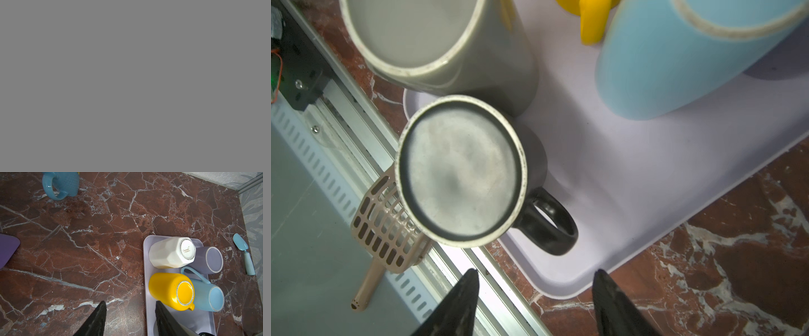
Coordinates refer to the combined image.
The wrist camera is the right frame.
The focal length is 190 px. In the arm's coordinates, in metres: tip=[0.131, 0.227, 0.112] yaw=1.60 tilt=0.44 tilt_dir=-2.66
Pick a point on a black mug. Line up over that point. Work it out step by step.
Black mug: at (460, 172)
Where the gripper would land: (541, 243)
Offset right in the image ≈ -0.045 m
Offset up in the image ≈ 0.047 m
Image right, in the arm's axes = (cos(yaw), sin(yaw)) = (cos(1.60), sin(1.60)) = (-0.029, 1.000)
Image up, in the arm's axes = (-sin(yaw), cos(yaw)) = (-1.000, -0.029)
Move = offset right × image right + offset up × image up = -0.045 × (-0.029, 1.000) + 0.047 × (-1.000, -0.029) = (-0.046, -0.046) m
Goal = tip + move = (0.131, 0.227) + (-0.046, -0.046) = (0.085, 0.181) m
Length of the move = √((-0.046)² + (-0.046)²) = 0.065 m
Lined up already (within 0.02 m)? 0.065 ≥ 0.02, so no
